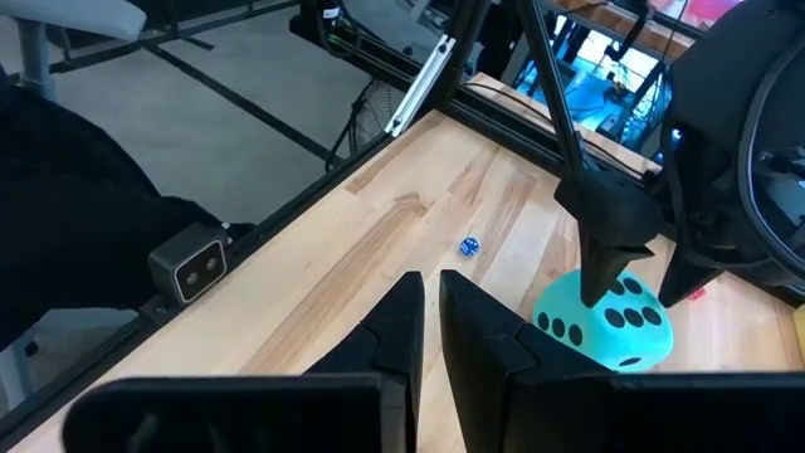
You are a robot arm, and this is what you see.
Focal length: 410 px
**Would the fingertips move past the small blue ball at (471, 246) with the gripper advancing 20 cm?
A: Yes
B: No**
B

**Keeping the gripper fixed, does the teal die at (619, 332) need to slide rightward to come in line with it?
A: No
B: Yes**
A

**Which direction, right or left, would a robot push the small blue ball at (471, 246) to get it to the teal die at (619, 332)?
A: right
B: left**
A

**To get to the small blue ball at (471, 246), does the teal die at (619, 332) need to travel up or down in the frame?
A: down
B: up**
B

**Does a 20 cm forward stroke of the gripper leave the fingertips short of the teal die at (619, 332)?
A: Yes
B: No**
B

